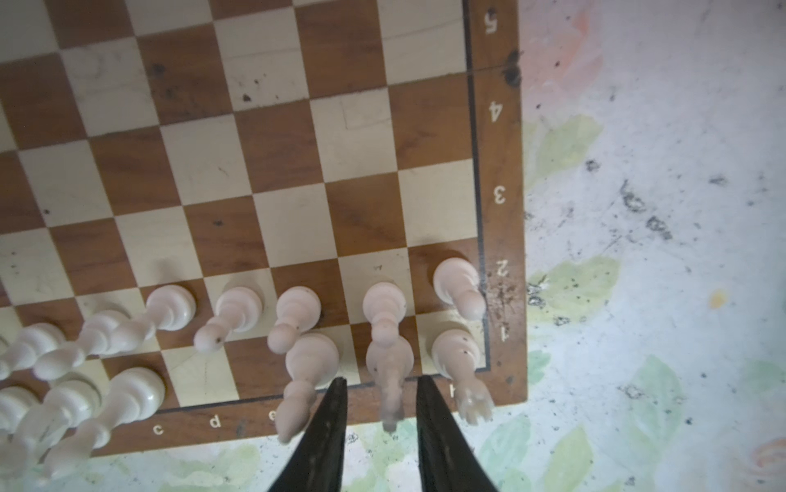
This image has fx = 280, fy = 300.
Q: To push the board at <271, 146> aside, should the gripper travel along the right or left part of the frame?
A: Left.
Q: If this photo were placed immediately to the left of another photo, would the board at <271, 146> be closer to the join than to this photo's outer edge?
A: No.
